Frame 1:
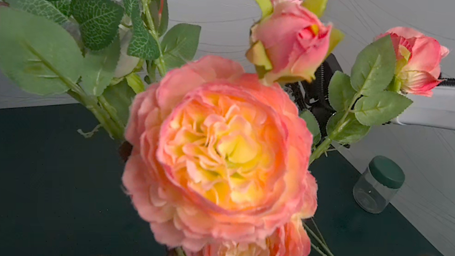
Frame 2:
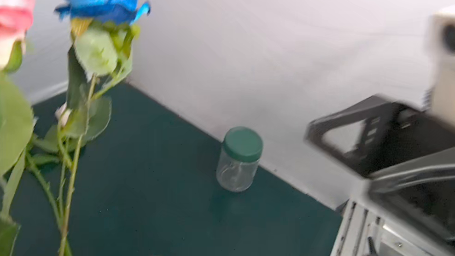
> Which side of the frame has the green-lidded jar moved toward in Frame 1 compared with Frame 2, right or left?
right
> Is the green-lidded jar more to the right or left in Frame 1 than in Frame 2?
right
